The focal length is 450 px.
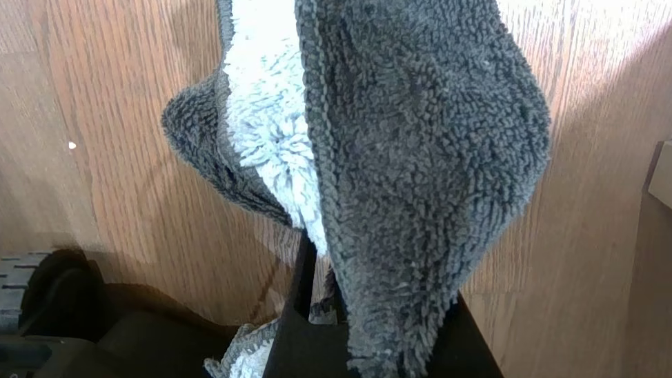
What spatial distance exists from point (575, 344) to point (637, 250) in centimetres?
14.5

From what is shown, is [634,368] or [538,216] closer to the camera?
[538,216]

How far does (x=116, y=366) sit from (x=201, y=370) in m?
0.10

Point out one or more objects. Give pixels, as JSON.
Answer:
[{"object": "dark grey cloth", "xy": [412, 145]}]

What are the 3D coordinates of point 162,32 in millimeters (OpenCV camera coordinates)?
(-163, -146, 409)

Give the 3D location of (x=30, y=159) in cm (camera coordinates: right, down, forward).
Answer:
(-32.7, -3.2, 46.1)

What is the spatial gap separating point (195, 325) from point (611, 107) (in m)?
0.53

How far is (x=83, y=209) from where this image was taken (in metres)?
0.49

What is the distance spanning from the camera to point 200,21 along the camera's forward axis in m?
0.41

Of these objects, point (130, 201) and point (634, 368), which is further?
point (634, 368)

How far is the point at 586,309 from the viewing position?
0.54 m

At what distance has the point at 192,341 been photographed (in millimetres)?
481

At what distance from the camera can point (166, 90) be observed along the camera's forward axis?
43.2 centimetres

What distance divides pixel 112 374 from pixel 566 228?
18.65 inches

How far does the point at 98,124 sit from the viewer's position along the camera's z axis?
0.45 metres

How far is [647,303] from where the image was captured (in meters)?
0.54

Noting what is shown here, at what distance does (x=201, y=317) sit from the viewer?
0.55 metres
